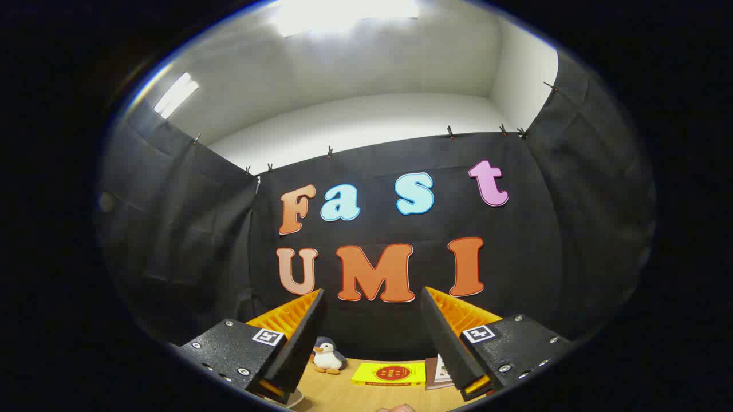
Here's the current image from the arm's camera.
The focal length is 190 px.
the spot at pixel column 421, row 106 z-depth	160.6 cm
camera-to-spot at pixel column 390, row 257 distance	82.9 cm
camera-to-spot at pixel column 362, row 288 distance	80.7 cm
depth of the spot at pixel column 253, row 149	180.4 cm
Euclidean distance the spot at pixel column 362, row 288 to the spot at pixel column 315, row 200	64.3 cm
